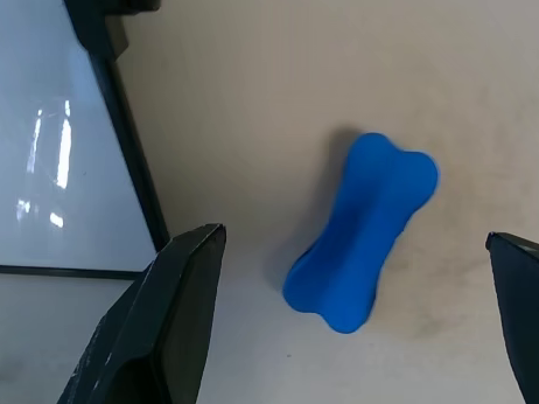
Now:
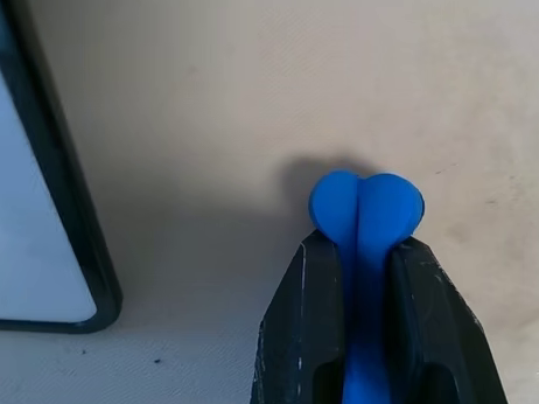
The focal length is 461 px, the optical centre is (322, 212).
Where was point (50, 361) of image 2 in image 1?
[102, 309]
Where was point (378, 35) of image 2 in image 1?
[314, 66]
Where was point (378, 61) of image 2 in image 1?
[315, 84]
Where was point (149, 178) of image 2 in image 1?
[163, 175]
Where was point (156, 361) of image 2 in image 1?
hidden
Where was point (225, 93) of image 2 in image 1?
[211, 115]
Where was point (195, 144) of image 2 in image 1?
[192, 150]
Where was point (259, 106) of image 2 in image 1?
[234, 122]
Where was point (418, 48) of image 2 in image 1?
[343, 73]
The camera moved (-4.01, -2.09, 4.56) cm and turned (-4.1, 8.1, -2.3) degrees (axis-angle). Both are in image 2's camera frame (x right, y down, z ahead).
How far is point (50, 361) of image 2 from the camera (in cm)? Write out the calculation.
Same point in image 1: (102, 309)
Lens distortion: small
Corrected for the turn = (102, 309) rotated by (4.1, -8.1, 2.3) degrees = (16, 271)
Shift in y = 271 - 361 = -90 px
Pixels from centre = 271 - 212 = 59 px
Depth = (focal length × move down - pixels from centre × move ahead) / shift = (461 × (-2.09) - 59 × 4.56) / (-90) = (-963.49 - 269.04) / (-90) = -1232.53 / (-90) = 13.7 cm
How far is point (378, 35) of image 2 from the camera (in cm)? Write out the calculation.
Same point in image 1: (314, 66)
Lens distortion: small
Corrected for the turn = (314, 66) rotated by (4.1, -8.1, 2.3) degrees = (254, 25)
Shift in x = 254 - 378 = -124 px
Pixels from centre = 254 - 322 = -68 px
Depth = (focal length × move right - pixels from centre × move ahead) / shift = (461 × (-4.01) - (-68) × 4.56) / (-124) = (-1848.61 - (-310.08)) / (-124) = -1538.53 / (-124) = 12.4 cm
